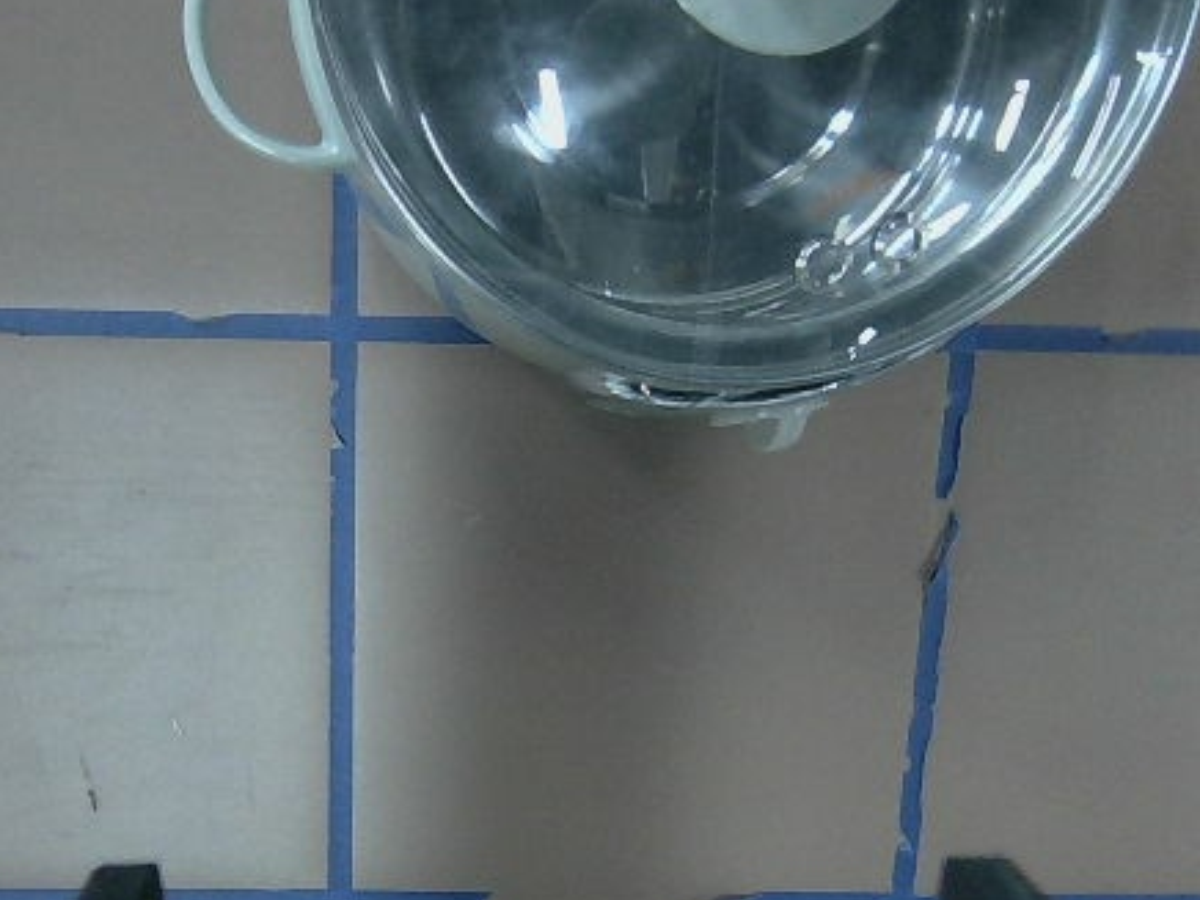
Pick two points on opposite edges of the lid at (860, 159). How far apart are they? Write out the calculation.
Real size: about 21.1 cm
Endpoints: (364, 159), (1132, 159)
Apparent size = 1132 - 364 = 768 px
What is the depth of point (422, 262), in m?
0.382
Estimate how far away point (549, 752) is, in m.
0.525
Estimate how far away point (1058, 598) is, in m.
0.516
